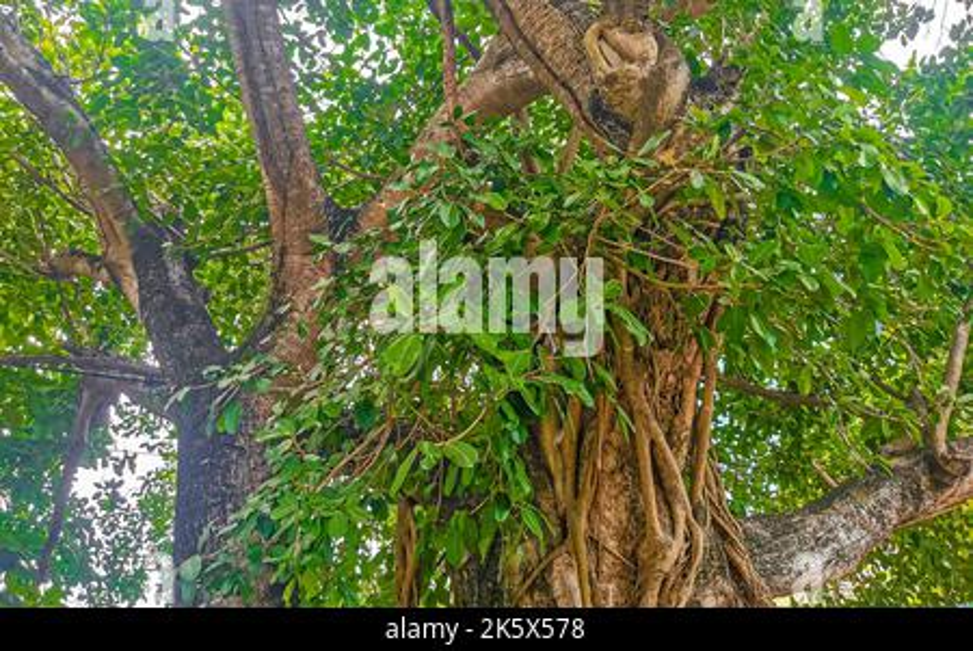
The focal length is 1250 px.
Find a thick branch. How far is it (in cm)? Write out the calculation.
Location: (474, 98)
Edges: (357, 226), (520, 59)
Apparent span = √((520 - 357)² + (226 - 59)²) = 233 px
Real span ≈ 89.3 cm
Depth = focal length × real span / apparent span = 1250 × 89.3 / 233 = 479.1 cm
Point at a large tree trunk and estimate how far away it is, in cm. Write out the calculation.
Location: (628, 481)
Edges: (584, 602), (697, 277)
Apparent span = √((697 - 584)² + (602 - 277)²) = 344 px
Real span ≈ 100.6 cm
Depth = focal length × real span / apparent span = 1250 × 100.6 / 344 = 365.6 cm
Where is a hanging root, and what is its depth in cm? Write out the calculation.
Location: (407, 556)
Edges: (405, 498), (407, 606)
Apparent span = √((407 - 405)² + (606 - 498)²) = 108 px
Real span ≈ 32.9 cm
Depth = focal length × real span / apparent span = 1250 × 32.9 / 108 = 380.8 cm
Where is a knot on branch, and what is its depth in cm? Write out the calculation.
Location: (634, 81)
Edges: (623, 20), (645, 141)
Apparent span = √((645 - 623)² + (141 - 20)²) = 123 px
Real span ≈ 37.1 cm
Depth = focal length × real span / apparent span = 1250 × 37.1 / 123 = 377.0 cm
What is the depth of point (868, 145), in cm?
307.1
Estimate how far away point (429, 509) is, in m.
3.729
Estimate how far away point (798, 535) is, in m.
4.243
